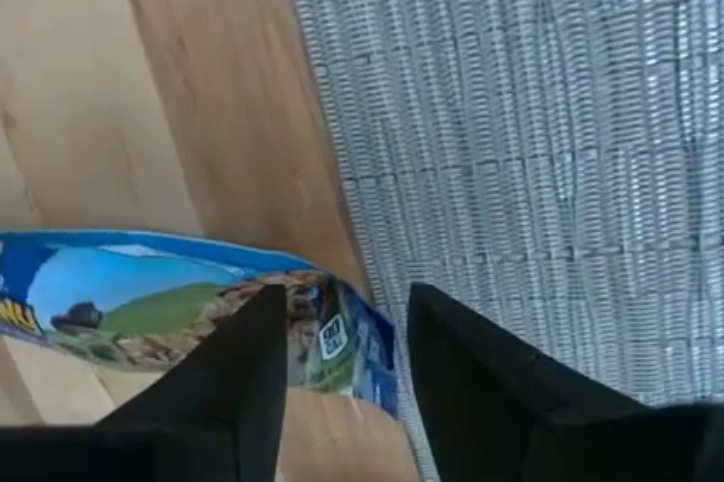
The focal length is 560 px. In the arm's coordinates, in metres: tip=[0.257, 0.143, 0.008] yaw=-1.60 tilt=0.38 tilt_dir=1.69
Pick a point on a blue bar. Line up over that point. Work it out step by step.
Blue bar: pixel (334, 336)
Spot straight below the gripper: (371, 263)
Error right in the picture ≈ -0.004 m
Error up in the picture ≈ -0.010 m
Picture right, in the arm's axes = (cos(yaw), sin(yaw)) = (cos(-1.60), sin(-1.60)) = (-0.029, -1.000)
Picture up, in the arm's axes = (-sin(yaw), cos(yaw)) = (1.000, -0.029)
Move = error right * picture right + error up * picture up = -0.004 * (-0.029, -1.000) + (-0.010) * (1.000, -0.029) = (-0.010, 0.004) m
Goal = tip + move = (0.257, 0.143) + (-0.010, 0.004) = (0.247, 0.147) m
Length of the move = sqrt((-0.010)^2 + 0.004^2) = 0.011 m
Lined up before the move (within 0.02 m)? 0.011 < 0.02, so yes
